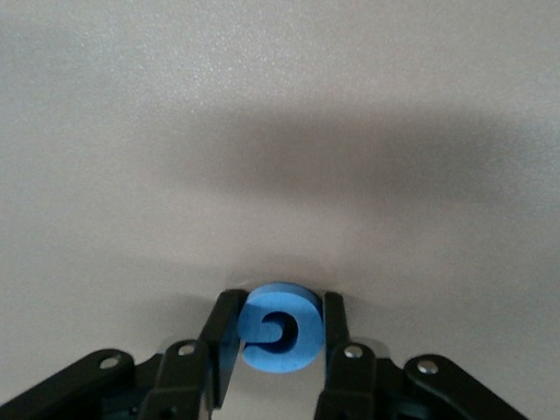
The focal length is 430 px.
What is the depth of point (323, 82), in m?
0.15
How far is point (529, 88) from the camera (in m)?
0.15
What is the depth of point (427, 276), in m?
0.16
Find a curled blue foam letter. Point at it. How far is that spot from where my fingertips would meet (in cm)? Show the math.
Where the fingertips would meet: pixel (280, 331), depth ≈ 16.4 cm
Curled blue foam letter: pixel (280, 321), depth ≈ 15.5 cm
Ahead = object depth - fingertip depth = 15.5 - 16.4 = -0.9 cm
Right of the fingertips ≈ 0.0 cm
Down from the fingertips ≈ -0.7 cm
Straight-line distance = √(ahead² + right² + down²) = √((-0.9)² + 0.0² + (-0.7)²) = 1.1 cm
